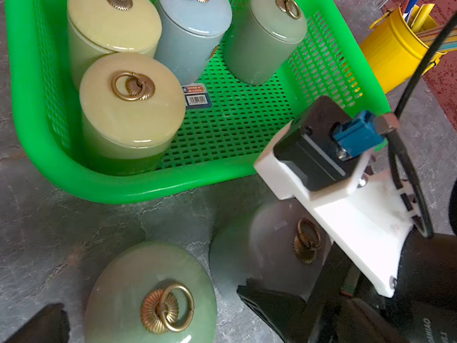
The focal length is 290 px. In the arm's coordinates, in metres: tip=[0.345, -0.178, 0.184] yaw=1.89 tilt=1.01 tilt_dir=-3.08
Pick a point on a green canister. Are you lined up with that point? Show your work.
Green canister: at (152, 319)
Spot straight below the gripper: (151, 316)
Offset right in the image ≈ 0.000 m
Offset up in the image ≈ -0.002 m
Image right, in the arm's axes = (cos(yaw), sin(yaw)) = (cos(1.89), sin(1.89)) = (-0.314, 0.949)
Image up, in the arm's axes = (-sin(yaw), cos(yaw)) = (-0.949, -0.314)
Move = offset right × image right + offset up × image up = 0.000 × (-0.314, 0.949) + (-0.002) × (-0.949, -0.314) = (0.002, 0.001) m
Goal = tip + move = (0.345, -0.178) + (0.002, 0.001) = (0.347, -0.177) m
Distance to move = √(0.002² + 0.001²) = 0.002 m
Lined up (within 0.02 m)? 0.002 < 0.02, so yes
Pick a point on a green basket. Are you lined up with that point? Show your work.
Green basket: at (15, 78)
Spot straight below the gripper: (151, 316)
Offset right in the image ≈ -0.100 m
Offset up in the image ≈ 0.125 m
Image right, in the arm's axes = (cos(yaw), sin(yaw)) = (cos(1.89), sin(1.89)) = (-0.314, 0.949)
Image up, in the arm's axes = (-sin(yaw), cos(yaw)) = (-0.949, -0.314)
Move = offset right × image right + offset up × image up = -0.100 × (-0.314, 0.949) + 0.125 × (-0.949, -0.314) = (-0.087, -0.134) m
Goal = tip + move = (0.345, -0.178) + (-0.087, -0.134) = (0.258, -0.312) m
Distance to move = √((-0.087)² + (-0.134)²) = 0.160 m
Lined up (within 0.02 m)? 0.160 ≥ 0.02, so no
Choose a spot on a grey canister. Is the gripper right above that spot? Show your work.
Grey canister: at (265, 249)
Spot straight below the gripper: (151, 316)
Offset right in the image ≈ 0.083 m
Offset up in the image ≈ 0.041 m
Image right, in the arm's axes = (cos(yaw), sin(yaw)) = (cos(1.89), sin(1.89)) = (-0.314, 0.949)
Image up, in the arm's axes = (-sin(yaw), cos(yaw)) = (-0.949, -0.314)
Move = offset right × image right + offset up × image up = 0.083 × (-0.314, 0.949) + 0.041 × (-0.949, -0.314) = (-0.065, 0.066) m
Goal = tip + move = (0.345, -0.178) + (-0.065, 0.066) = (0.280, -0.112) m
Distance to move = √((-0.065)² + 0.066²) = 0.093 m
Lined up (within 0.02 m)? 0.093 ≥ 0.02, so no
